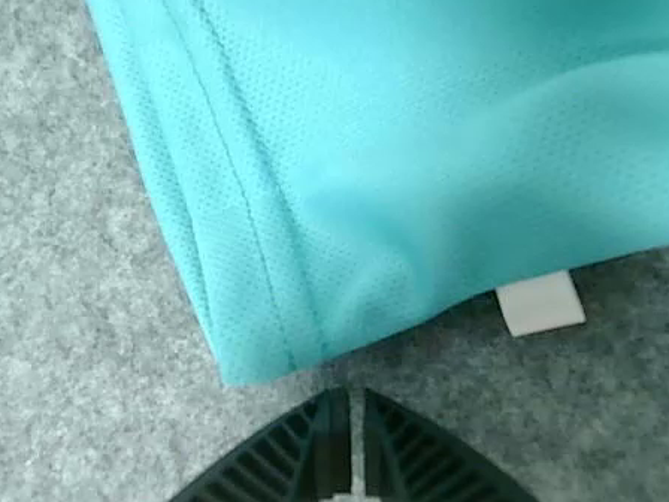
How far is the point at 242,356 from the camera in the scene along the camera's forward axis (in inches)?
5.07

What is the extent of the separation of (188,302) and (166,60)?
0.049m

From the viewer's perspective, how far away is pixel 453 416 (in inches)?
5.10

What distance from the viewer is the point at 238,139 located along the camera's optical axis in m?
0.133

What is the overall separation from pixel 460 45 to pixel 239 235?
54 mm

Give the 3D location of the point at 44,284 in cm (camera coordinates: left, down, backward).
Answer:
(6.3, 0.8, -15.4)

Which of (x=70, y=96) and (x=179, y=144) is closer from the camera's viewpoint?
(x=179, y=144)

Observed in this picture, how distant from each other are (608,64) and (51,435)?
0.444 feet

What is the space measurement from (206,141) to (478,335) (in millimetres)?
65

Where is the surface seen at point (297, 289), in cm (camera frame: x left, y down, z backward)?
(0.7, 0.7, -12.7)

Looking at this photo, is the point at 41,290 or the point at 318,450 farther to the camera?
the point at 41,290

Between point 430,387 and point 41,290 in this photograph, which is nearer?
point 430,387

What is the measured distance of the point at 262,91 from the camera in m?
0.134

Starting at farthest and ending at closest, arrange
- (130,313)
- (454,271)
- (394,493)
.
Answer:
(130,313), (454,271), (394,493)

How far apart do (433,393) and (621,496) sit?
4.0 cm

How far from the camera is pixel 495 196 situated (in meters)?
0.119

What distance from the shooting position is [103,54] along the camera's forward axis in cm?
15.5

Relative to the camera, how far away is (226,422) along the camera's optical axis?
0.141m

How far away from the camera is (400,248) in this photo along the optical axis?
12.3 cm

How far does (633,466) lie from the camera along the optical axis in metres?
0.121

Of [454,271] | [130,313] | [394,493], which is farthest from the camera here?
[130,313]

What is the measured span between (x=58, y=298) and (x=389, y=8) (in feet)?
0.303

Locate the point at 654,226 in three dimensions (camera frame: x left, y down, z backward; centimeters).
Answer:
(-5.5, -0.4, -11.2)
